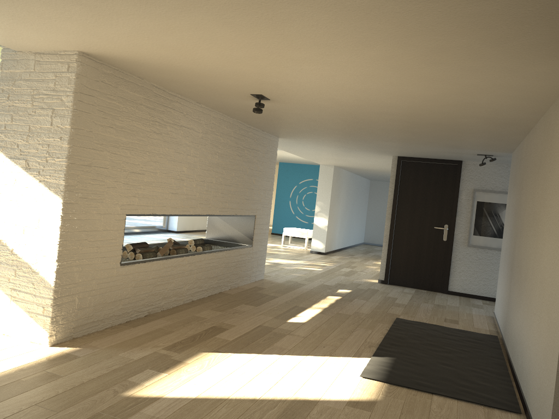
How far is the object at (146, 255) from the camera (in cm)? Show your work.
Edges: (134, 256), (157, 253)
Real size ~ 21.3 cm
Size in pixels = sqrt((157 - 134)**2 + (256 - 253)**2) = 23 px
Focal length ~ 480 px
Depth = focal length * real size / size in pixels = 480 * 21.3 / 23 = 444.5 cm
